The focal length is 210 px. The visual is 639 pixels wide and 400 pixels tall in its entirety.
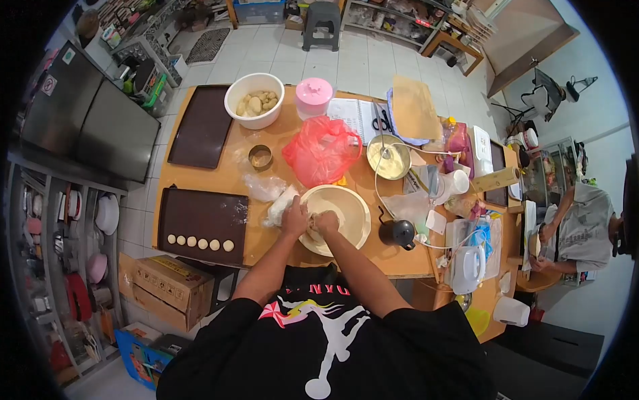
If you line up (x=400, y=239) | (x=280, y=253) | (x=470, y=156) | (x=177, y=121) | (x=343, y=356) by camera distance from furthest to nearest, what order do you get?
(x=470, y=156) → (x=177, y=121) → (x=400, y=239) → (x=280, y=253) → (x=343, y=356)

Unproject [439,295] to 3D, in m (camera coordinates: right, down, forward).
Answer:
(0.508, 0.401, 0.701)

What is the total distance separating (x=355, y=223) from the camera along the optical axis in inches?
26.57

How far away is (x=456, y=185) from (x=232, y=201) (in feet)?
2.648

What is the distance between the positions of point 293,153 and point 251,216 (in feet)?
0.823

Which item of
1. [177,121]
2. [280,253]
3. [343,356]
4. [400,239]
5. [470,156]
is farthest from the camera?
[470,156]

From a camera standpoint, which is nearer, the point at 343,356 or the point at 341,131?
the point at 343,356

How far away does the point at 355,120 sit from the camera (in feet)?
2.513

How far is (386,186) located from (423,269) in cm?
36.3

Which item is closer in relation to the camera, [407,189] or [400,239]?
[400,239]

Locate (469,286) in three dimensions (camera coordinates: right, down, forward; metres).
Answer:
(0.552, 0.314, 0.568)

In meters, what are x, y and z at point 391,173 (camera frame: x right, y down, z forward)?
(0.261, -0.095, 0.718)

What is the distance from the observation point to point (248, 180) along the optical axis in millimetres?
645

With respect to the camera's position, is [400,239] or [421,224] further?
[421,224]

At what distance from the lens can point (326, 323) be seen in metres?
0.276

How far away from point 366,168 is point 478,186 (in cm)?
50.0

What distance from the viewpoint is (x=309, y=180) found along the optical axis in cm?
65.4

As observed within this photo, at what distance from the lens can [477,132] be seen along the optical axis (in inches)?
29.09

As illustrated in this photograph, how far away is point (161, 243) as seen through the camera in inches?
24.48

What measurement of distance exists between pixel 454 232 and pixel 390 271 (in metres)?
0.300

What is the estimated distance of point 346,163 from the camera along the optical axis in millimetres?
683

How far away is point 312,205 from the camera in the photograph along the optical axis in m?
0.702

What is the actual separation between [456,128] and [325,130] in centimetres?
55.8
